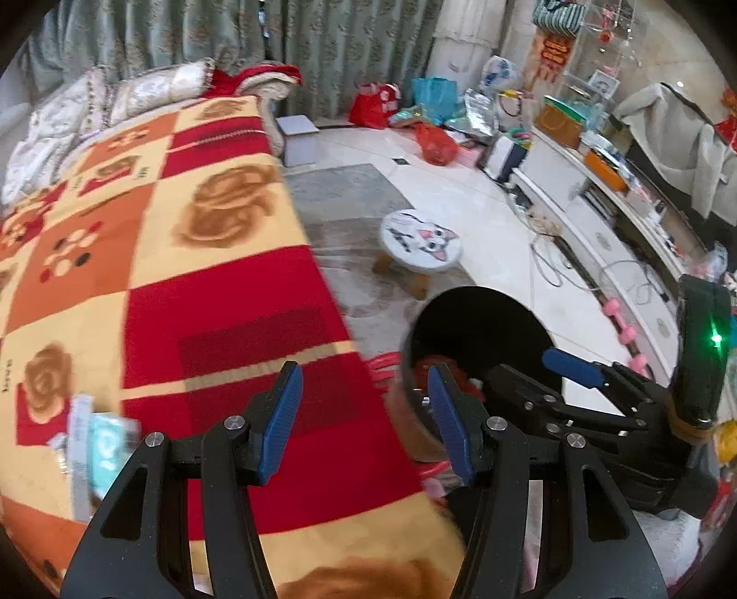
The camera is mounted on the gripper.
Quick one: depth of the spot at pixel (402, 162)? 1501 millimetres
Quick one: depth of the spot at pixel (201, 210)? 336 millimetres
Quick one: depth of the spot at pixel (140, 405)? 184 millimetres
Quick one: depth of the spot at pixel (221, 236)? 311 millimetres
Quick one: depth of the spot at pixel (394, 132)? 1786 millimetres
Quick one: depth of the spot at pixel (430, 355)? 413 millimetres
